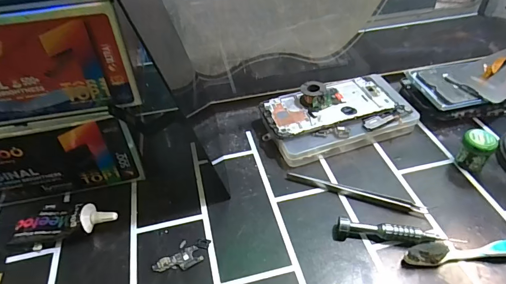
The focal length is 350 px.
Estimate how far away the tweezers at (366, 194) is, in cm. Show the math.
Opposite edges: (285, 177), (428, 211)
Actual size across the line of sight ≈ 15.2 cm
Size in the image = √((428 - 285)² + (211 - 177)²) = 147 px
Depth = focal length × actual size / size in the image = 350 × 15.2 / 147 = 36.2 cm
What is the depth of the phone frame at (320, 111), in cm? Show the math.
Opposite edges: (267, 121), (384, 91)
Actual size across the line of sight ≈ 14.9 cm
Size in the image = √((384 - 267)² + (121 - 91)²) = 121 px
Depth = focal length × actual size / size in the image = 350 × 14.9 / 121 = 43.1 cm
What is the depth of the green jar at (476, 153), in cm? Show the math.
Opposite edges: (486, 131), (463, 169)
Actual size across the line of sight ≈ 4.8 cm
Size in the image = √((486 - 463)² + (169 - 131)²) = 44 px
Depth = focal length × actual size / size in the image = 350 × 4.8 / 44 = 38.2 cm
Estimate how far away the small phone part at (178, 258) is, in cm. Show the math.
Opposite edges: (152, 269), (199, 248)
Actual size across the line of sight ≈ 4.6 cm
Size in the image = √((199 - 152)² + (269 - 248)²) = 51 px
Depth = focal length × actual size / size in the image = 350 × 4.6 / 51 = 31.6 cm
